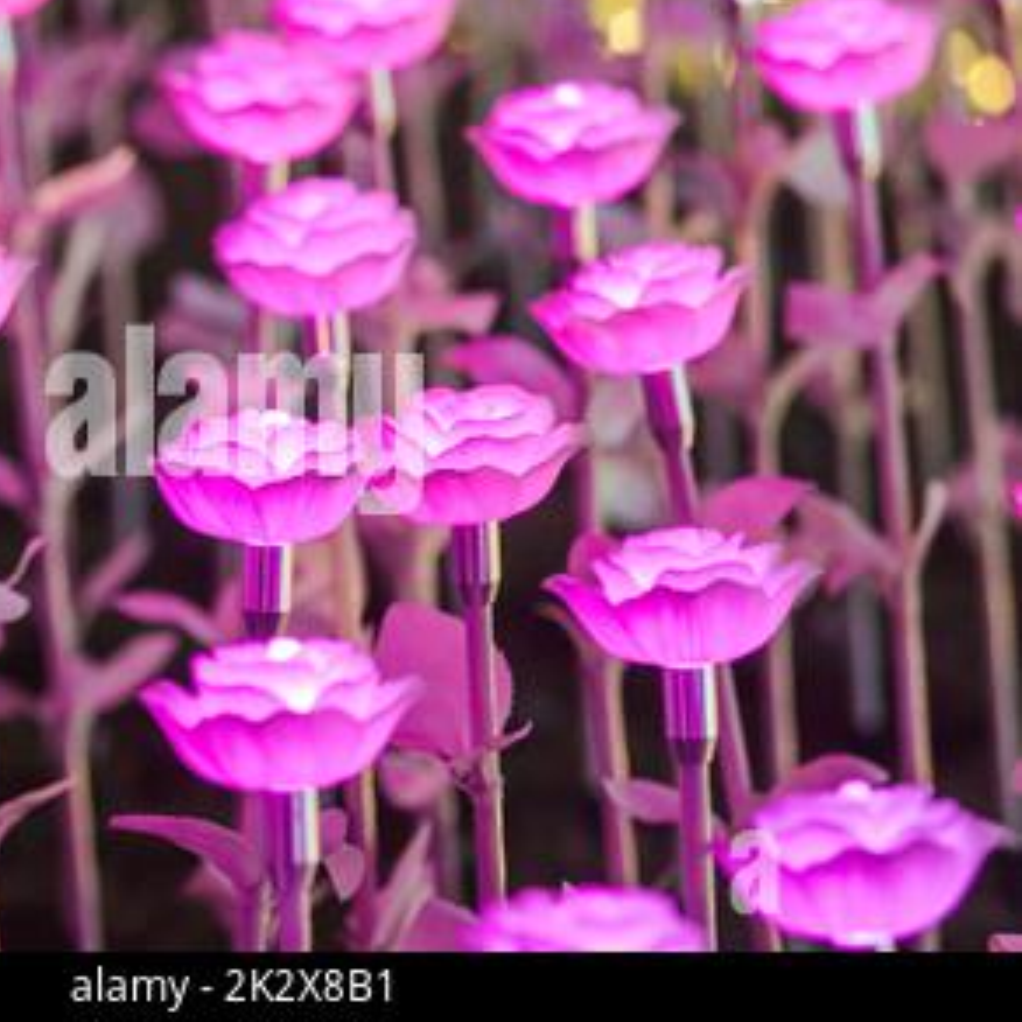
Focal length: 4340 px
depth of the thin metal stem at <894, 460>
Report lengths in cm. About 201.7 centimeters.
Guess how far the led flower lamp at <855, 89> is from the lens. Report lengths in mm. About 1949 millimeters.
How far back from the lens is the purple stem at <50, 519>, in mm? About 2211 millimeters.
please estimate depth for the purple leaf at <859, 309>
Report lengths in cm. About 200.5 centimeters.
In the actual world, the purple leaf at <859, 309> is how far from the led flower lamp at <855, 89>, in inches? About 4.4 inches.
